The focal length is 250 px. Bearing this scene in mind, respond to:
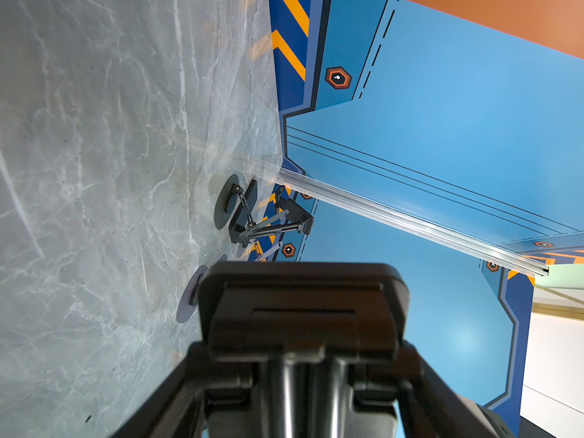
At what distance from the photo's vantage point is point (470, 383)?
0.748 m

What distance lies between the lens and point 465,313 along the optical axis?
0.785 meters

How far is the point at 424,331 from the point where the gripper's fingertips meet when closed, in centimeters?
85.1

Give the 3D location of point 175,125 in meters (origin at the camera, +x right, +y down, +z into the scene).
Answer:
(-0.098, -0.075, 0.213)

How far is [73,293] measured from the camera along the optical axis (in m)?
0.170

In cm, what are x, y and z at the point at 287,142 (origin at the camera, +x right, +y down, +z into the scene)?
(-1.1, -19.2, 65.7)

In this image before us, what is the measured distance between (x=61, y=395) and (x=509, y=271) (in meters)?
1.103

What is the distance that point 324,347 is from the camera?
0.063m

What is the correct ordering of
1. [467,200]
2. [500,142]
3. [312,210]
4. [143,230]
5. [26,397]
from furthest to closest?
[312,210] → [467,200] → [500,142] → [143,230] → [26,397]

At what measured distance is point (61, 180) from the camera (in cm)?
13.7

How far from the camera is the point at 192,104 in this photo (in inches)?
8.89

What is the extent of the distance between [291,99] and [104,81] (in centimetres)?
39.5

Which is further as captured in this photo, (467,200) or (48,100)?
(467,200)

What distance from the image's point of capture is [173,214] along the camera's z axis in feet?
0.842

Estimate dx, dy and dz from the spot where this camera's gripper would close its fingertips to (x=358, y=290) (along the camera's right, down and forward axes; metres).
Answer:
(0.016, -0.029, -0.021)

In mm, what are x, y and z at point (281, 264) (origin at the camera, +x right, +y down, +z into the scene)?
(-3, 14, 79)

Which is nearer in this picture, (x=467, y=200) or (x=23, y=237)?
(x=23, y=237)

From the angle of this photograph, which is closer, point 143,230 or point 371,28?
point 143,230

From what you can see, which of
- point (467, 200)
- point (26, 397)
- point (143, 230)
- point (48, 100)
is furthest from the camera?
point (467, 200)

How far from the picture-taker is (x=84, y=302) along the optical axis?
0.594 feet

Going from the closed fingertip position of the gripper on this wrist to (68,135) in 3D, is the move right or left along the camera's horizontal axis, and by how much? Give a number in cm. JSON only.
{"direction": "left", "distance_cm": 12.0}

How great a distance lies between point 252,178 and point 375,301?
0.452 meters

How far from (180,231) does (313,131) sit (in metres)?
0.392

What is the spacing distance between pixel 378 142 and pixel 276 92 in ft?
0.756

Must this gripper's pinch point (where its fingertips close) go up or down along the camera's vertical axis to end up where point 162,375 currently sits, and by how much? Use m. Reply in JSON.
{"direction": "down", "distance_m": 0.164}

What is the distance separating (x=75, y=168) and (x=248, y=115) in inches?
10.12

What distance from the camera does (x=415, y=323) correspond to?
2.551 feet
